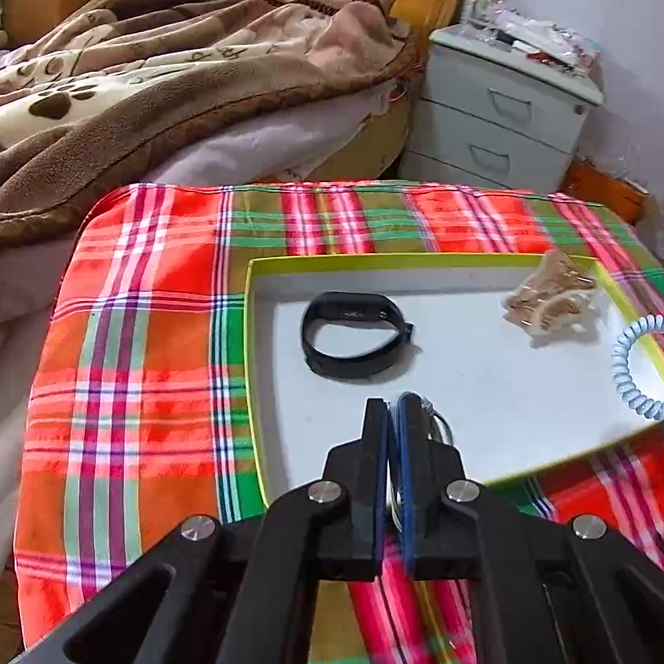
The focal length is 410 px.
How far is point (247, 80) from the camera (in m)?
0.485
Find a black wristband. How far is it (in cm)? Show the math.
Position in the image: (332, 304)
Edges: (301, 335), (411, 335)
Size in pixels = 411 - 301 = 110 px
Actual size ≈ 6.6 cm
Distance = focal length * actual size / size in pixels = 410 * 6.6 / 110 = 24.6 cm
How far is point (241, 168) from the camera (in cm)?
46.5
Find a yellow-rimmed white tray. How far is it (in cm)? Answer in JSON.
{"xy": [524, 409], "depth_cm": 23.7}
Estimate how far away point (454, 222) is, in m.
0.347
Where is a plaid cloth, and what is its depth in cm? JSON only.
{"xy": [136, 415], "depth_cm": 18.0}
